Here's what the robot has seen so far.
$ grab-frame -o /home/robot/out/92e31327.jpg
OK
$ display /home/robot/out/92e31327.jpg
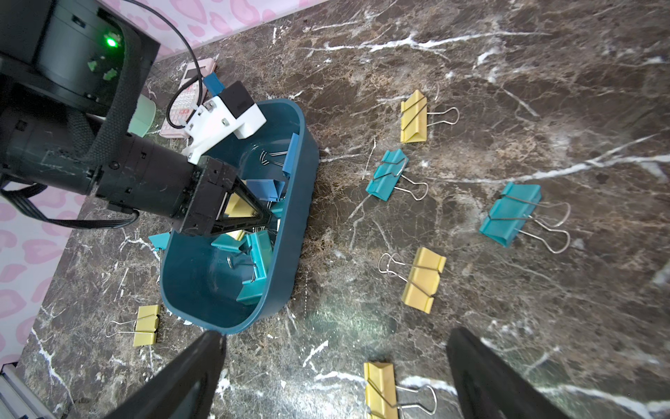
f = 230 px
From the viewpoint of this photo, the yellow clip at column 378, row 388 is 20.2 cm away.
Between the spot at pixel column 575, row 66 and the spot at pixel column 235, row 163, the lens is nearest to the spot at pixel column 575, row 66.
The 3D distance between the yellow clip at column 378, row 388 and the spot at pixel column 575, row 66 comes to 33.4 cm.
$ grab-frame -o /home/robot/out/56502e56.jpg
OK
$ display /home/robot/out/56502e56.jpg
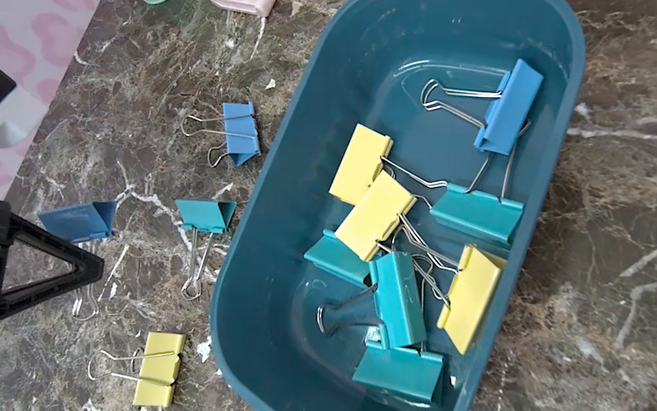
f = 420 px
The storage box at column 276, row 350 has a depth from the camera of 27.8 cm.
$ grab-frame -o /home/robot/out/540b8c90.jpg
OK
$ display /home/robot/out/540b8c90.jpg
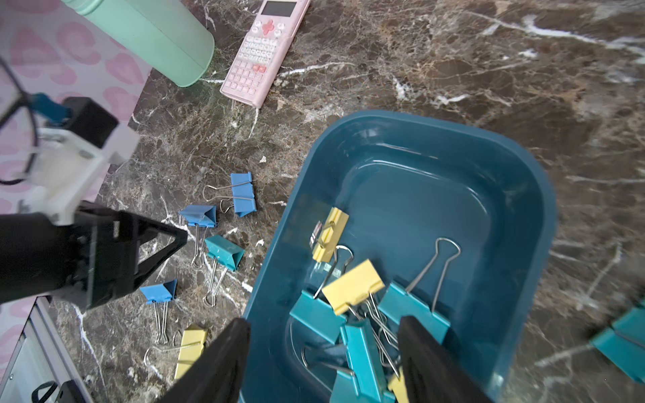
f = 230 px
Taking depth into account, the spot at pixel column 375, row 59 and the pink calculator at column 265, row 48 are 15.6 cm apart.
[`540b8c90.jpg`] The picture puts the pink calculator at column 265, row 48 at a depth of 31.5 cm.
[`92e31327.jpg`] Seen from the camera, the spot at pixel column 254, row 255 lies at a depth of 29.1 cm.
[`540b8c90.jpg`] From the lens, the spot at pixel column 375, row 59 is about 26.3 cm away.
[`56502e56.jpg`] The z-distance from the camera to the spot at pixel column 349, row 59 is 28.8 cm.
